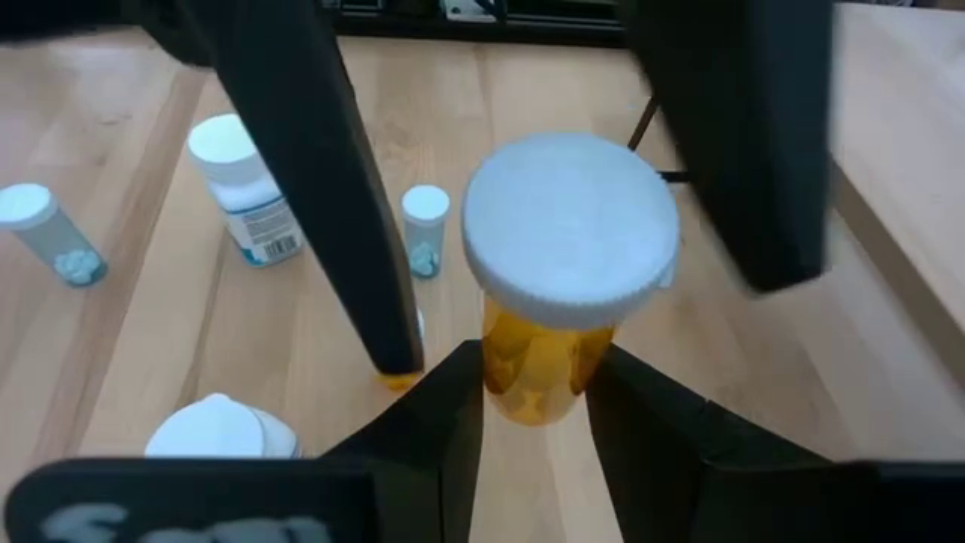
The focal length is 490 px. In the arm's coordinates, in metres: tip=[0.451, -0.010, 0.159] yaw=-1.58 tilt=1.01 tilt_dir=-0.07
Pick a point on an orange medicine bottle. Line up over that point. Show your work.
Orange medicine bottle: at (546, 355)
Where the gripper would land: (532, 357)
Gap right in the image ≈ -0.004 m
Gap up in the image ≈ -0.014 m
Image right, in the arm's axes = (cos(yaw), sin(yaw)) = (cos(-1.58), sin(-1.58)) = (-0.009, -1.000)
Image up, in the arm's axes = (-sin(yaw), cos(yaw)) = (1.000, -0.009)
Move = gap right × image right + gap up × image up = -0.004 × (-0.009, -1.000) + (-0.014) × (1.000, -0.009) = (-0.014, 0.004) m
Goal = tip + move = (0.451, -0.010) + (-0.014, 0.004) = (0.437, -0.006) m
Distance to move = √((-0.014)² + 0.004²) = 0.015 m
Lined up already (within 0.02 m)? 0.015 < 0.02, so yes
